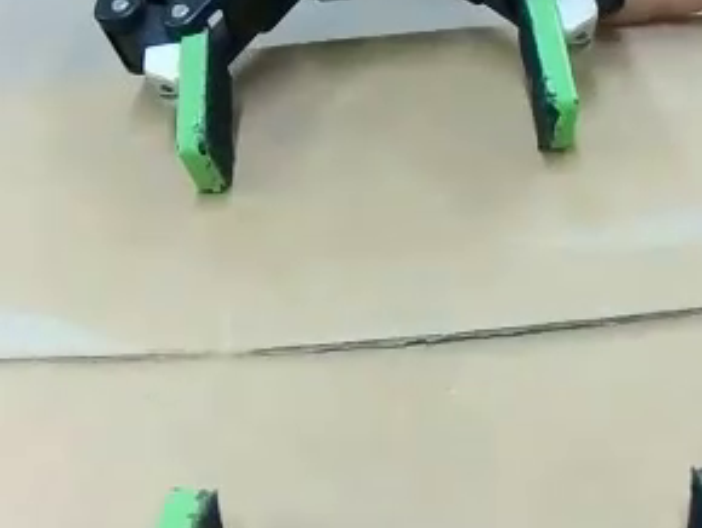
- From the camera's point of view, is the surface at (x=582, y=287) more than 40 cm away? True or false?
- False.
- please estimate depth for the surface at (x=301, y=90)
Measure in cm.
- ~25.9 cm.
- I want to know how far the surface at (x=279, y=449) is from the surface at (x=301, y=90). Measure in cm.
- ~13.1 cm.
